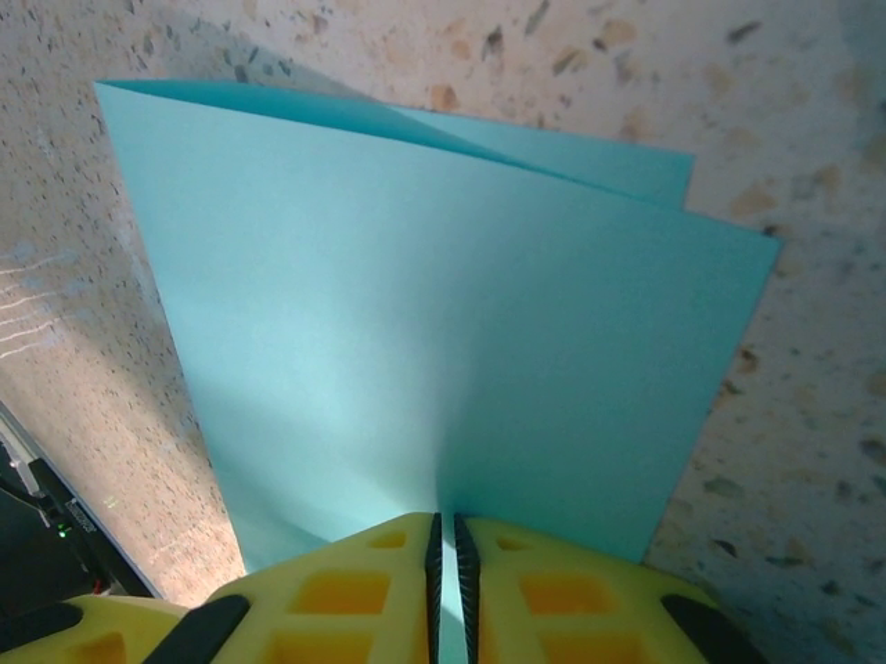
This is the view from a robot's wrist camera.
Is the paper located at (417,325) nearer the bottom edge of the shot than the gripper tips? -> no
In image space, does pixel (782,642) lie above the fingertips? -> no
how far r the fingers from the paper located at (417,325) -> 1.6 in
